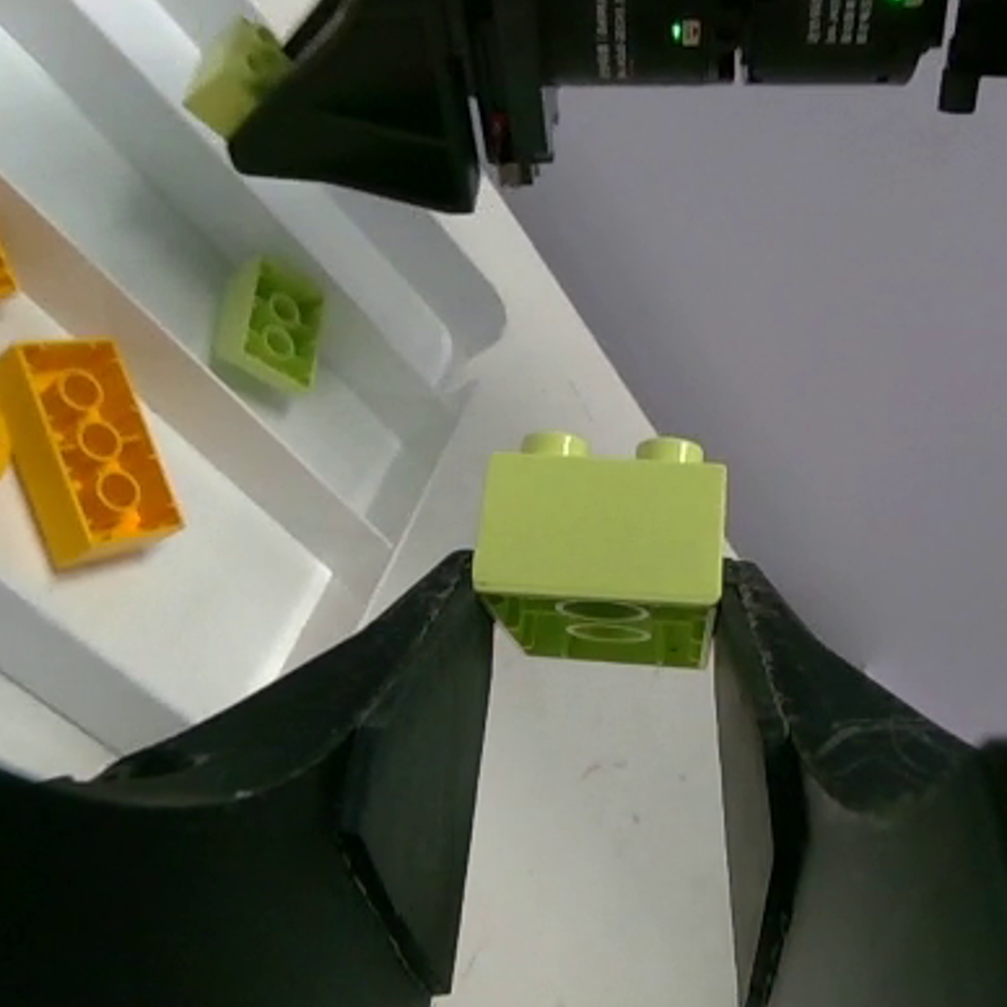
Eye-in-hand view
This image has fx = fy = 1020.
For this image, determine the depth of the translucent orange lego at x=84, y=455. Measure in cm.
About 29.5 centimeters.
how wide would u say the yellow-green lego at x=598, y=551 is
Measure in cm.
About 3.1 centimeters.
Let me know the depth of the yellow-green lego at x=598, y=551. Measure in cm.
About 12.9 centimeters.
